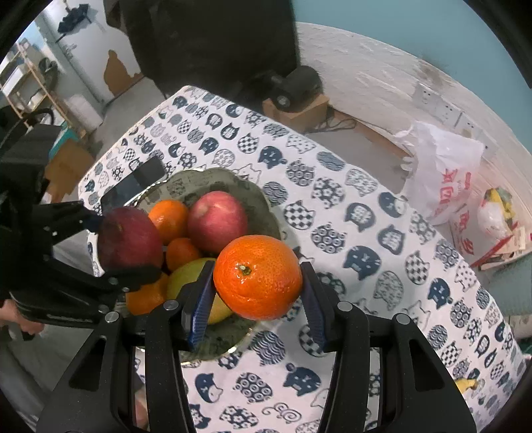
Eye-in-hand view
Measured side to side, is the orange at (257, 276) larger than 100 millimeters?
No
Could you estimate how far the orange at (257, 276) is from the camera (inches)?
3.5 inches
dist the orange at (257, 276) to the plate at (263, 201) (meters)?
0.146 meters
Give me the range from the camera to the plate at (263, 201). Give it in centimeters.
22.7 centimeters
